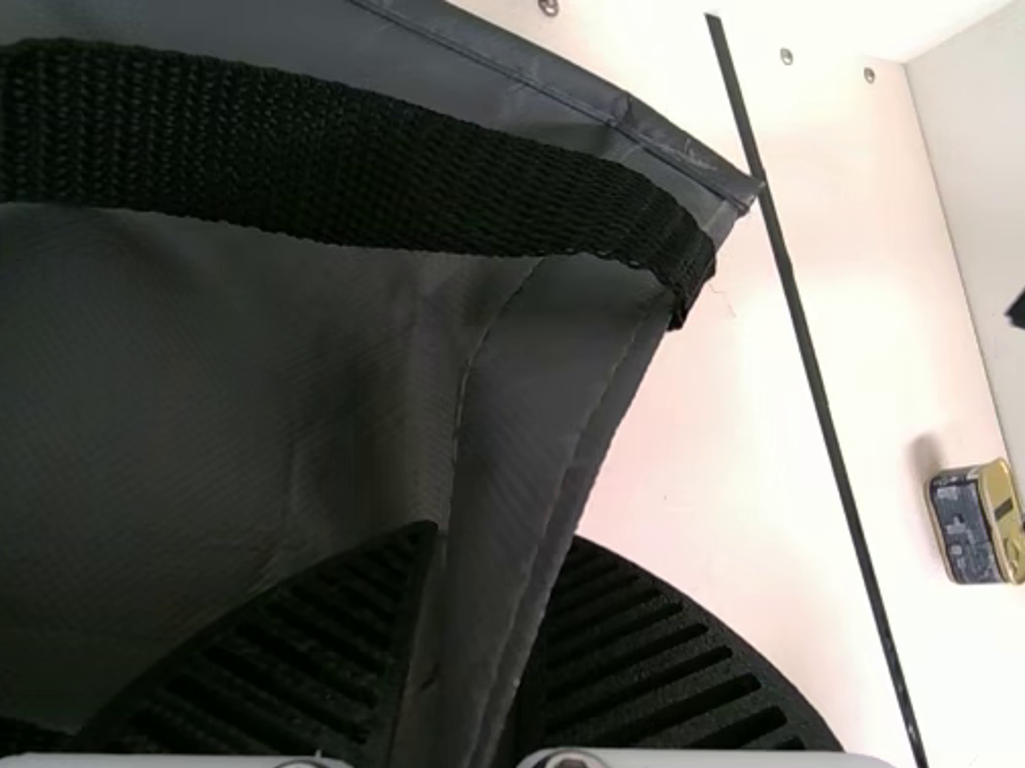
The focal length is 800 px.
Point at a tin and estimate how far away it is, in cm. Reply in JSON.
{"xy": [964, 526], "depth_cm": 62.5}
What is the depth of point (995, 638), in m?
0.679
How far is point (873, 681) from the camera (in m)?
0.554
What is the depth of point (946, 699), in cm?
61.2
